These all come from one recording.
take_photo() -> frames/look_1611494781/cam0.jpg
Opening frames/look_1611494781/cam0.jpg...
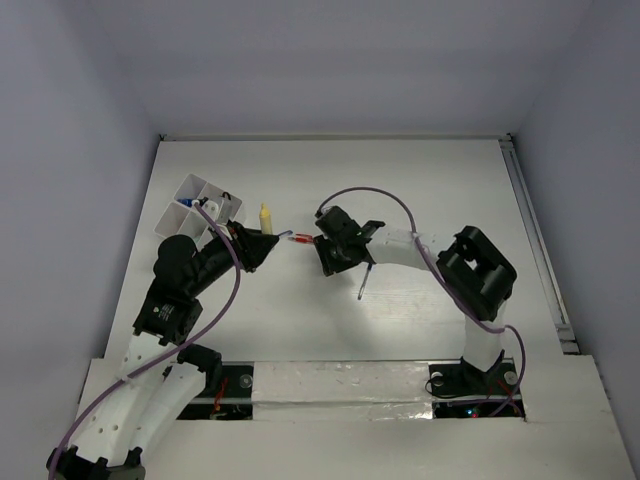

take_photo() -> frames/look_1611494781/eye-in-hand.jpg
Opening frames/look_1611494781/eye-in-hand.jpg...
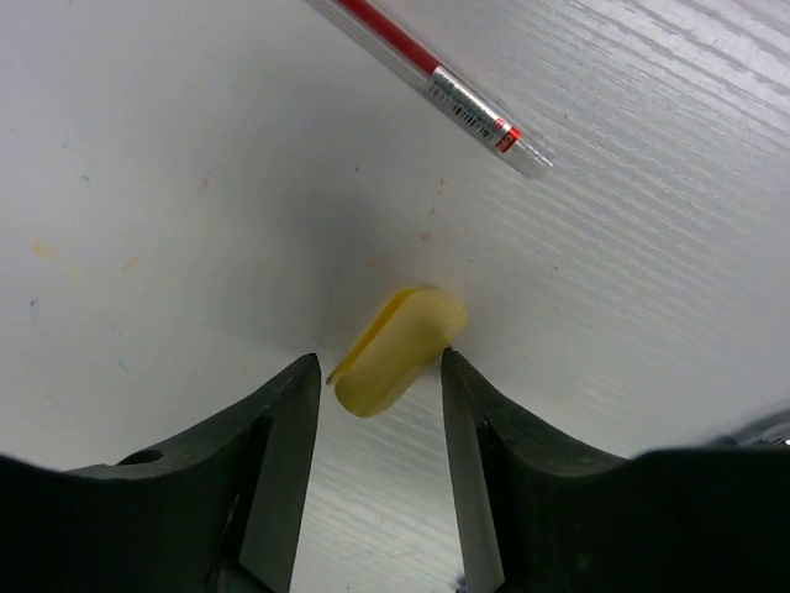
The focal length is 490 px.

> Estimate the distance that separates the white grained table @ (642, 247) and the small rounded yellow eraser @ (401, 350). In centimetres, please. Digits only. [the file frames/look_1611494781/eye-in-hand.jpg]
7.1
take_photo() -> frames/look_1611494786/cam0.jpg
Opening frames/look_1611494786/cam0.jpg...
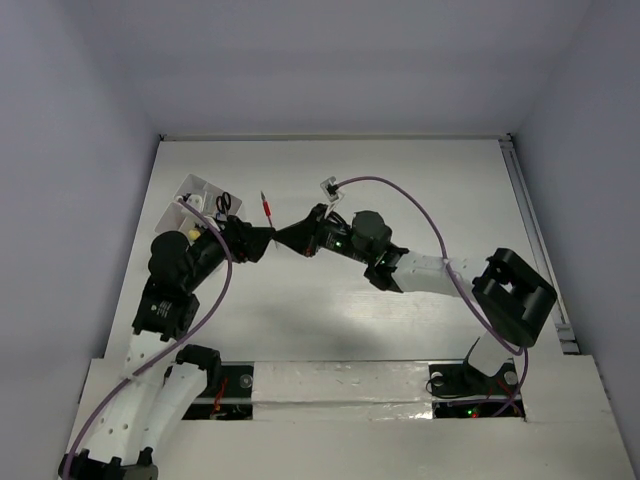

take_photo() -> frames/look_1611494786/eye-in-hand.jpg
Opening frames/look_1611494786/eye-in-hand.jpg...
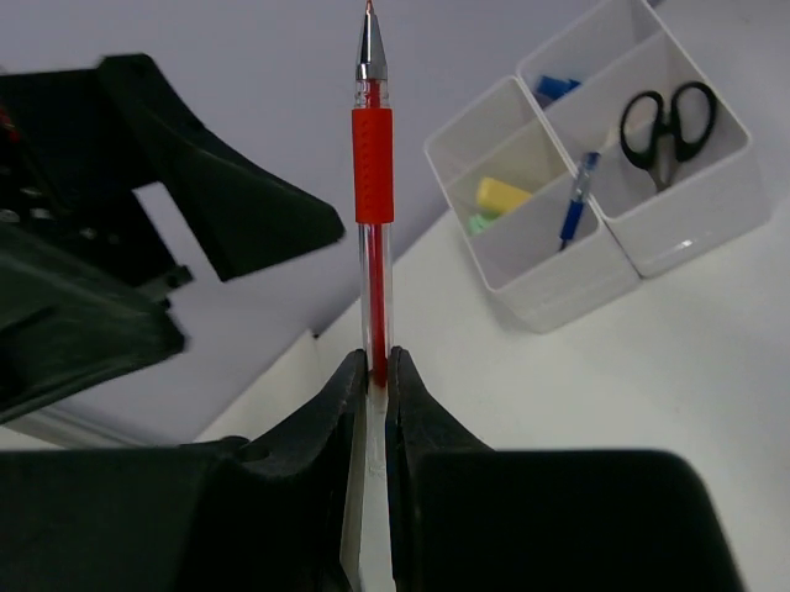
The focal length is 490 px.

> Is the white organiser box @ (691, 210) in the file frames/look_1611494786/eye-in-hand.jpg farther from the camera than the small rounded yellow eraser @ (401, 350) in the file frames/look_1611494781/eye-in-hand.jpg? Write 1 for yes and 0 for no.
1
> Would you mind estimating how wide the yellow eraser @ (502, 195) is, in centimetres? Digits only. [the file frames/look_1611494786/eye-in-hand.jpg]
2.3
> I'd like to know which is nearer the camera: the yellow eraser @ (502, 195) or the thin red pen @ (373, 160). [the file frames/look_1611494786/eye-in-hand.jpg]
thin red pen
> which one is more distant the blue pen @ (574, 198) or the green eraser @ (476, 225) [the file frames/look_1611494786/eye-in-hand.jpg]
green eraser
